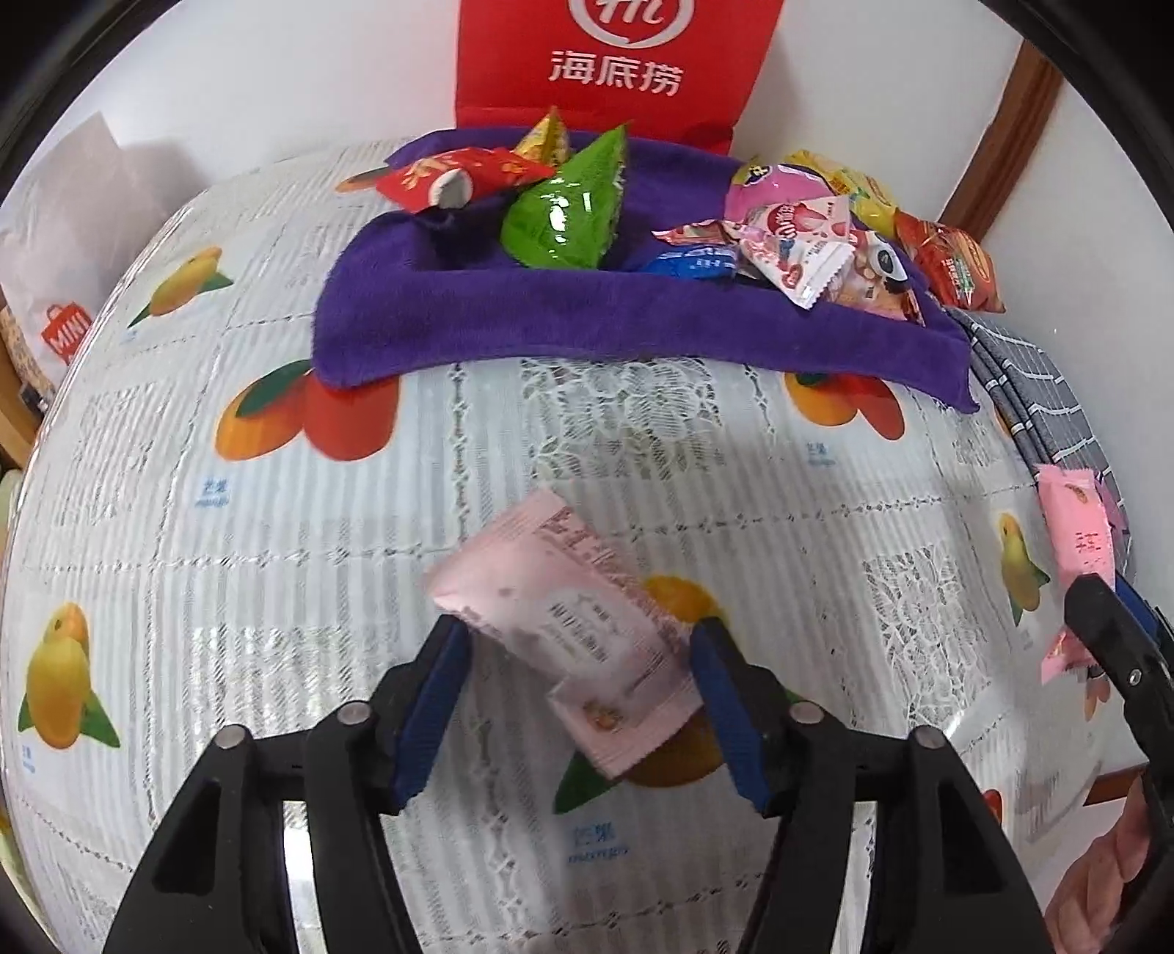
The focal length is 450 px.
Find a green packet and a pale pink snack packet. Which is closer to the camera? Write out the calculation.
Green packet: pixel (560, 223), depth: about 17.2 cm
Pale pink snack packet: pixel (536, 581), depth: about 11.5 cm
Comparison: 11.5 < 17.2
Closer: pale pink snack packet
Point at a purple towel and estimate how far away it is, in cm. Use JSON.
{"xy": [425, 289], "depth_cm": 13.5}
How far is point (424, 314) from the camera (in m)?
0.141
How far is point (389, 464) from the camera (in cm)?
14.2
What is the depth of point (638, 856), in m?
0.096
